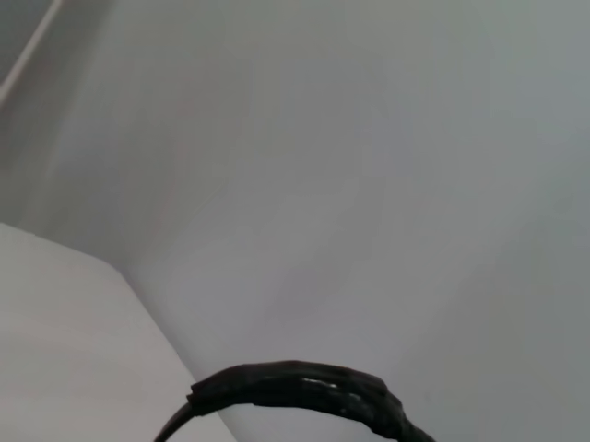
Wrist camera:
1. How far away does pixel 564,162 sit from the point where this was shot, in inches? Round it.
Approx. 17 in
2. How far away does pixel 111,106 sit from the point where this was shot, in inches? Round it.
Approx. 37 in
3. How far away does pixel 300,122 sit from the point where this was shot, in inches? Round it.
Approx. 25 in
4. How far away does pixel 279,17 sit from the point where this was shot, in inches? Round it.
Approx. 29 in
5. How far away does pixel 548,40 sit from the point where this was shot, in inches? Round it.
Approx. 19 in
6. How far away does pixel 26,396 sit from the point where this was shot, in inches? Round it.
Approx. 15 in
